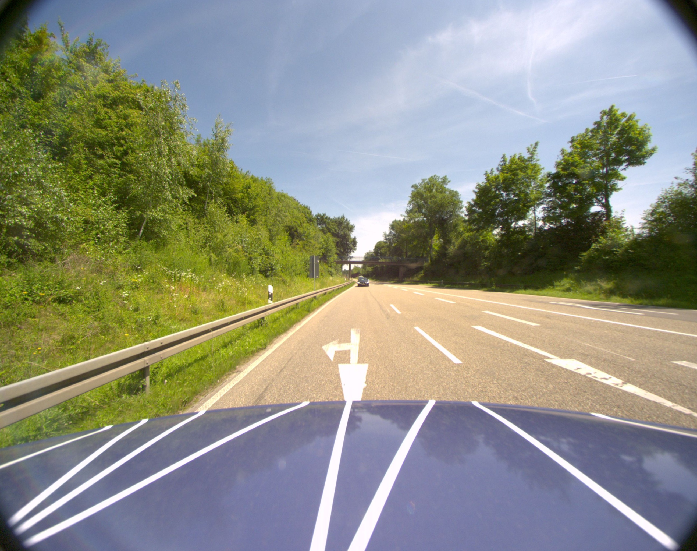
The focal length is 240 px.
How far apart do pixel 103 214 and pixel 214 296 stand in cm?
506

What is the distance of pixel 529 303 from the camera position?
12.7 metres

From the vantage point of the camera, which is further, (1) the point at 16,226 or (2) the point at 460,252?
(2) the point at 460,252

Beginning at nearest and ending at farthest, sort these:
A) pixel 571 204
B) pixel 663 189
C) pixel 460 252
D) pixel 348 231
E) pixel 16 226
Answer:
pixel 16 226 → pixel 663 189 → pixel 571 204 → pixel 460 252 → pixel 348 231

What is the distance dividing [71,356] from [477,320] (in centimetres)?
1071

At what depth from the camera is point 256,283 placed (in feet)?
54.3

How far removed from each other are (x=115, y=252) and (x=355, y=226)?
2872 inches

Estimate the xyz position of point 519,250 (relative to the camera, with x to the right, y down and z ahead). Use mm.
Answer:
(18952, -3084, 27372)

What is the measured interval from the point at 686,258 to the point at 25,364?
85.7 feet

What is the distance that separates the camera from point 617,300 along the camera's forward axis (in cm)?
1374

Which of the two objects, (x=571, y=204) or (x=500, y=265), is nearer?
(x=571, y=204)

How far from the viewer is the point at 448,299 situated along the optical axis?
15.9m

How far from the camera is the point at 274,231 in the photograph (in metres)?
26.4

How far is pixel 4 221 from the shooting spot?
5844mm

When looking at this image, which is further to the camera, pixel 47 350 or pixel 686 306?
pixel 686 306

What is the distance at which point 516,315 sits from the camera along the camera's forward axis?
372 inches

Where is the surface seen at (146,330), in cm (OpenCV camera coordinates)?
(-528, 136, 635)

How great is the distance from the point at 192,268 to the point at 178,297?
327 cm

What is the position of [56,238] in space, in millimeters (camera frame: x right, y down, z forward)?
(-8682, -1165, 7247)

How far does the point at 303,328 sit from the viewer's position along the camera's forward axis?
8157mm

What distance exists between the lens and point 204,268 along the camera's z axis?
1220cm

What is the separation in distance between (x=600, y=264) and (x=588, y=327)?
16.6 metres

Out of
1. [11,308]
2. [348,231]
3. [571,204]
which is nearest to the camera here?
[11,308]
